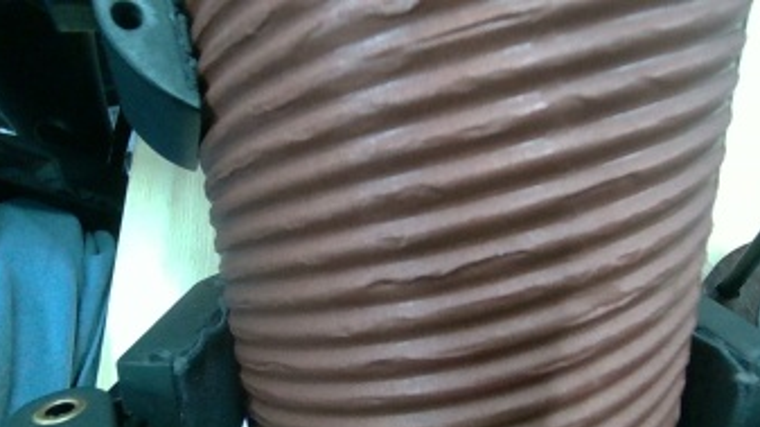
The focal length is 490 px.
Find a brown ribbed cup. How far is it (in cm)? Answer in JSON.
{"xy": [463, 150], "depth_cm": 4.7}
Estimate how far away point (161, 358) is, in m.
0.065
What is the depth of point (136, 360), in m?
0.064
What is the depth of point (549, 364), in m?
0.054
